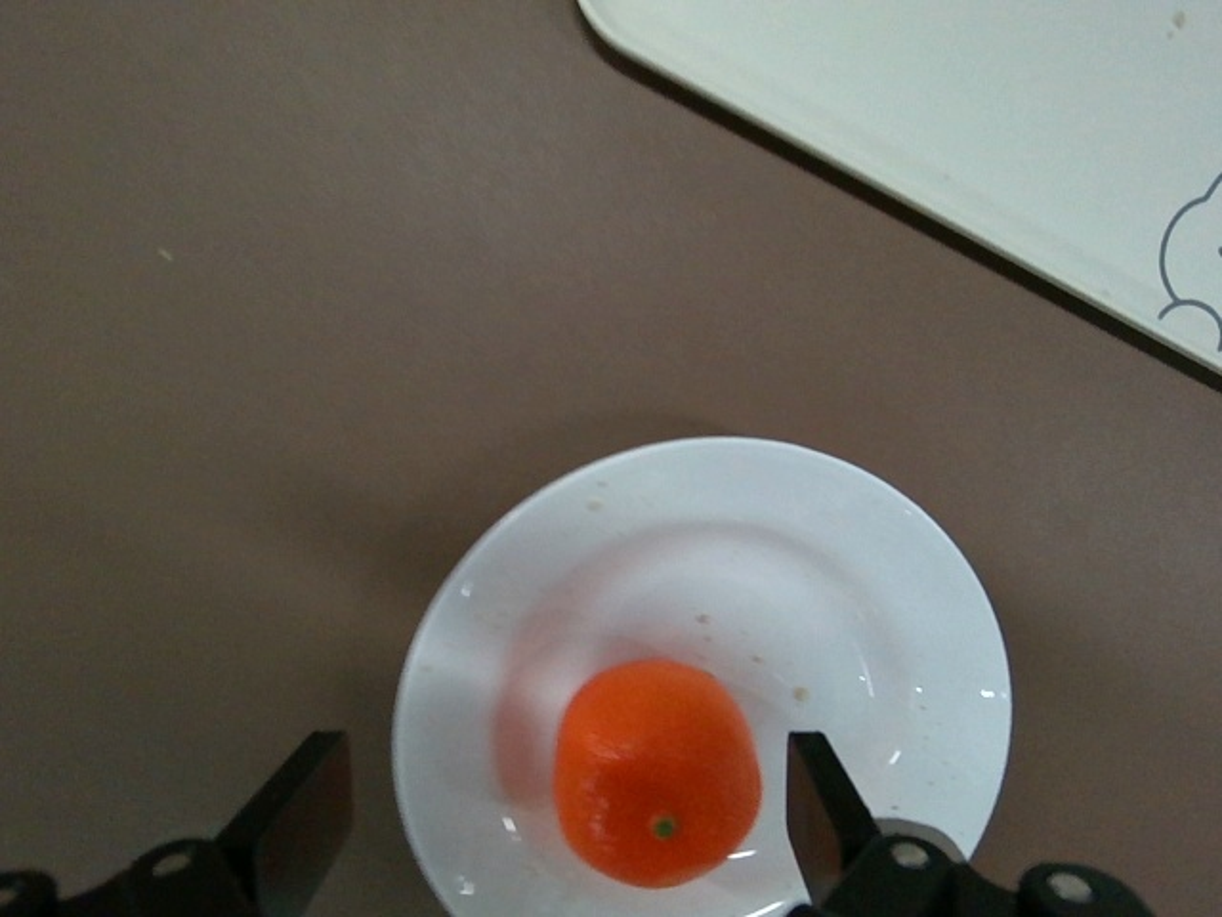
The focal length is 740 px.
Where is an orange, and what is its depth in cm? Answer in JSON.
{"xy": [655, 784], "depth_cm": 22.7}
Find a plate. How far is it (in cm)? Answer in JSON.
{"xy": [757, 562], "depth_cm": 27.8}
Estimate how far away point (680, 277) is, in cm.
27.5
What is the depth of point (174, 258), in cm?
25.7
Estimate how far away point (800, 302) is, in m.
0.28
